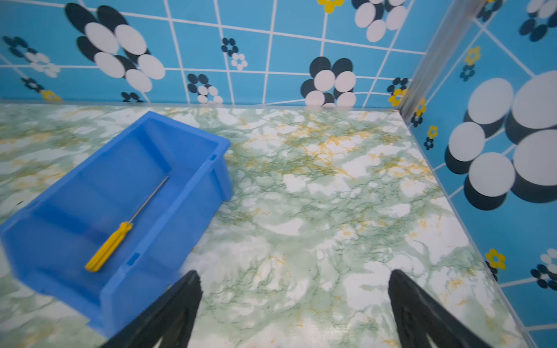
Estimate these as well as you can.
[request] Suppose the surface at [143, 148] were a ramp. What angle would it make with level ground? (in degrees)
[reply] 86
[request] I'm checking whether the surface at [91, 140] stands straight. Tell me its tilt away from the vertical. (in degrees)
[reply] 90
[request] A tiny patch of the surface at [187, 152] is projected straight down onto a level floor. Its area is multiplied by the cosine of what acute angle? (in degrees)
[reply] 86
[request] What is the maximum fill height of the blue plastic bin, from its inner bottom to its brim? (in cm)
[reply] 10.9
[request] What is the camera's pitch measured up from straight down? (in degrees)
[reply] 36
